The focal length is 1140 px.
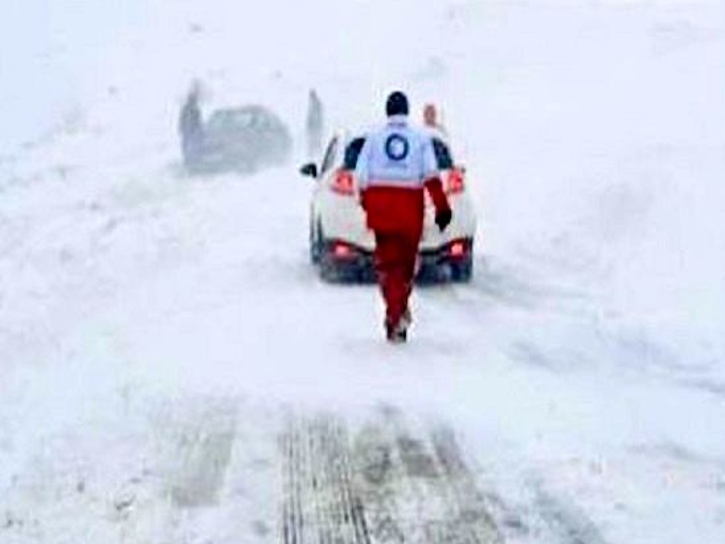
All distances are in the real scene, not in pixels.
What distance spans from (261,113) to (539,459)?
23.6 m

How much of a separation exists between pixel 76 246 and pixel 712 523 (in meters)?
11.3

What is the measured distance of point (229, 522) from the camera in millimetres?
5758

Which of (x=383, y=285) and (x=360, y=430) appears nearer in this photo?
(x=360, y=430)

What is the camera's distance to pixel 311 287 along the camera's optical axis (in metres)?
12.7

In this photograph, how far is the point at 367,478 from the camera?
6.47 meters

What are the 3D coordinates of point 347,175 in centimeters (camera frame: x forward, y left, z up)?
(1273, 17, 108)

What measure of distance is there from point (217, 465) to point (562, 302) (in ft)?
21.3

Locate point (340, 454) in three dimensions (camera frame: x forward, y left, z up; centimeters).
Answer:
(691, 13, -110)

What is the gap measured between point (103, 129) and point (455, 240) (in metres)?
31.3

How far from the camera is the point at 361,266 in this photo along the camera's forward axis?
13083 millimetres

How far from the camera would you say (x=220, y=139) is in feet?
92.6

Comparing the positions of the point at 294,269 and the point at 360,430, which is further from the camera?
the point at 294,269

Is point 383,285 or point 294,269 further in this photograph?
point 294,269

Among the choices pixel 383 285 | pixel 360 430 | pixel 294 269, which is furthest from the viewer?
pixel 294 269

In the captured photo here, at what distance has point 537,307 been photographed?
39.4 ft

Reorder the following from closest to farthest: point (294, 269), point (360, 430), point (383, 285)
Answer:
point (360, 430) → point (383, 285) → point (294, 269)

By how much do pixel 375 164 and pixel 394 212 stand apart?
46 cm

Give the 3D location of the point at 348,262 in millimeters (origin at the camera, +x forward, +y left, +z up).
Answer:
(12915, 153, 108)

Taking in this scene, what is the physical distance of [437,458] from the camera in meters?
6.82

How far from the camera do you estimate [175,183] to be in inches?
1001

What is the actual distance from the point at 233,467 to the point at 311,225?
708 cm

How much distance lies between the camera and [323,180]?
13315 mm
